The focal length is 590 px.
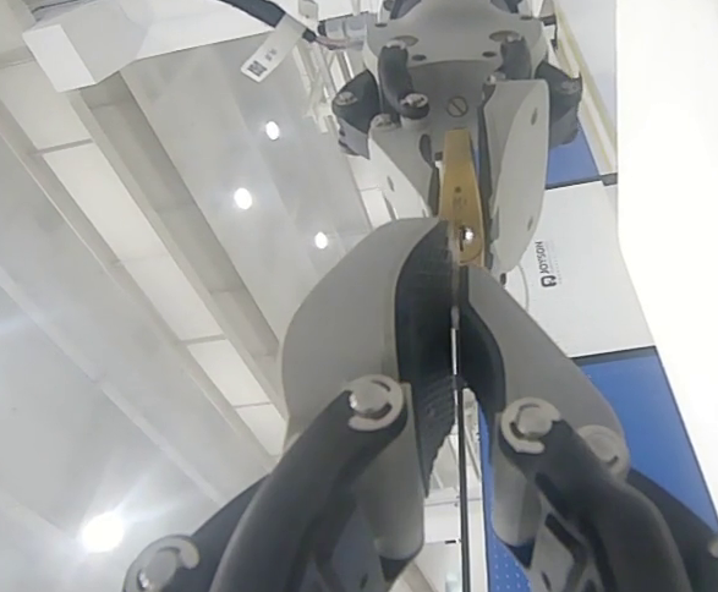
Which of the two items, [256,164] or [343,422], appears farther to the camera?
[256,164]

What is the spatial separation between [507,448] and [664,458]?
2545 millimetres

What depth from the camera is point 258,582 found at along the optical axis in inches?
2.89

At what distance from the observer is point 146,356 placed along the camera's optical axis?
188.47 inches

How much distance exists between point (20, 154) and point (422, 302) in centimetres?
450.6

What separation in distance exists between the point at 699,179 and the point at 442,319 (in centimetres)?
44.4

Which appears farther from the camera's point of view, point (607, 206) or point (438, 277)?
point (607, 206)

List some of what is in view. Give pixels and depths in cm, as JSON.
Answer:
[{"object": "key", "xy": [459, 366], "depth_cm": 11.5}]

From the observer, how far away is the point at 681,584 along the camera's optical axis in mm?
64

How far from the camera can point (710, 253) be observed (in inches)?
17.96

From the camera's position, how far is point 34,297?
4.064 m

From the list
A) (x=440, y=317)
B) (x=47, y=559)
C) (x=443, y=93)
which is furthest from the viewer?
(x=47, y=559)

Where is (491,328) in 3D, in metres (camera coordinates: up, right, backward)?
(-0.006, 0.024, -0.106)

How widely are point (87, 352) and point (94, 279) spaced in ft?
1.689

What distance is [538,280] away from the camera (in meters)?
3.115

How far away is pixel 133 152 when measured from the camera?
4447mm

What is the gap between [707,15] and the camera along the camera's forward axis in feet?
1.238

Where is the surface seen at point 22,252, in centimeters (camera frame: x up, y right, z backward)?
(27.5, -207.6, -400.3)
